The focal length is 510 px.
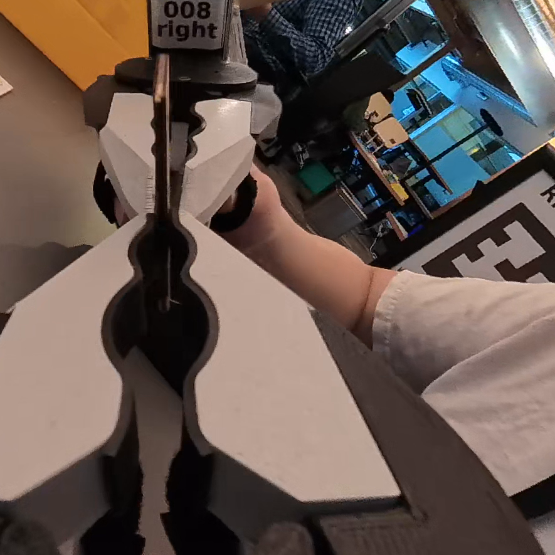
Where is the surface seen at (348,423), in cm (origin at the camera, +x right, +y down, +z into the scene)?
(0.9, 2.1, 7.8)

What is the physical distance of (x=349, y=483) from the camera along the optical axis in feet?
0.23

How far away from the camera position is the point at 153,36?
263 millimetres

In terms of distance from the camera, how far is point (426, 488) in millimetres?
72

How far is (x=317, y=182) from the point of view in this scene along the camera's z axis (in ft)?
16.71

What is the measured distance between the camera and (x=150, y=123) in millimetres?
196

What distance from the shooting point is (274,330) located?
0.307 feet

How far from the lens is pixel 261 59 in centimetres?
198.7

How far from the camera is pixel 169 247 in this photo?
12.6 centimetres

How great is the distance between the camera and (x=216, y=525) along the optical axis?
0.22m
